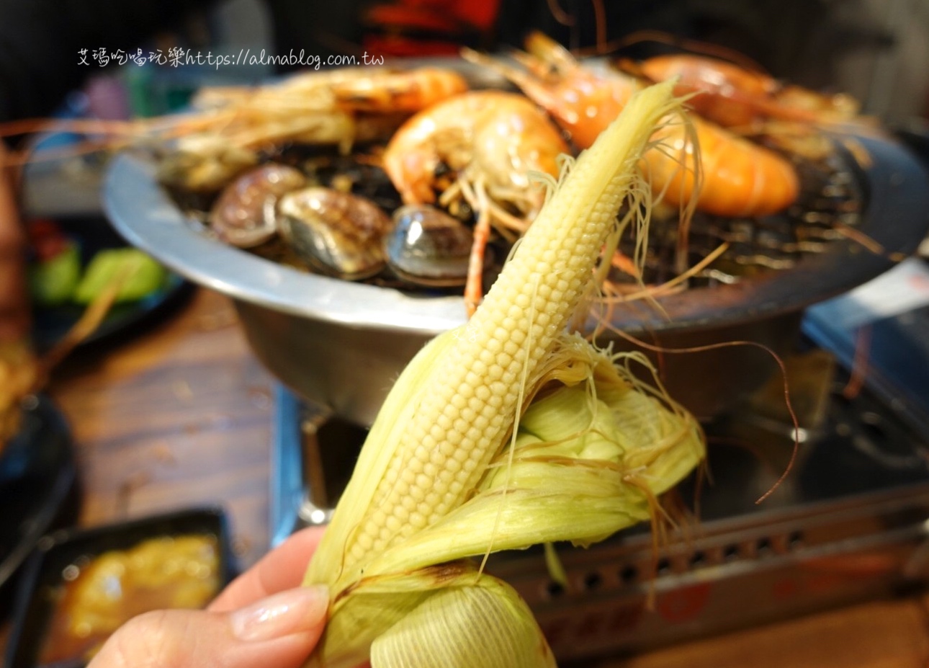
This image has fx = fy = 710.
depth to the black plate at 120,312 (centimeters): 44.1
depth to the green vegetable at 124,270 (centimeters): 44.5
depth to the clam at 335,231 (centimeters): 24.7
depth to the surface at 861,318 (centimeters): 37.0
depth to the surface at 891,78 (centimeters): 58.5
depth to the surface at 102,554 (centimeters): 30.5
